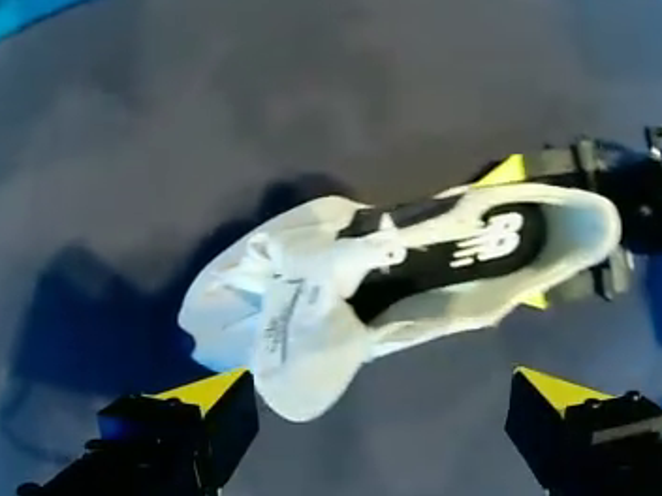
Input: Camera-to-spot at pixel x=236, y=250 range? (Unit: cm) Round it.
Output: 24 cm
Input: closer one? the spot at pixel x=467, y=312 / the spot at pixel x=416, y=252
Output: The spot at pixel x=467, y=312
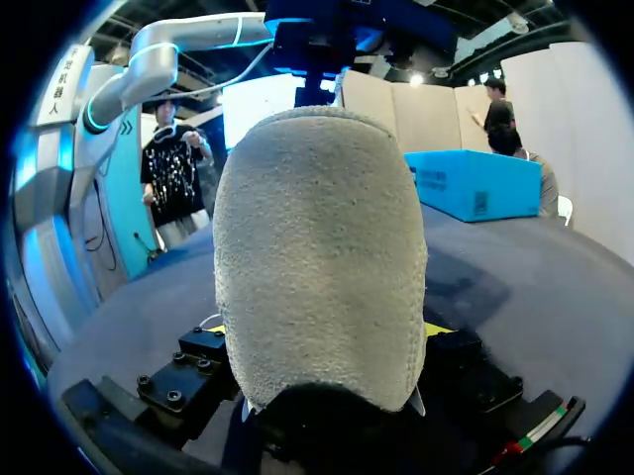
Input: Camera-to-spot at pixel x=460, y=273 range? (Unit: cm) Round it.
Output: 19 cm
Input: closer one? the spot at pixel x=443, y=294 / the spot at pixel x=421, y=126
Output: The spot at pixel x=443, y=294
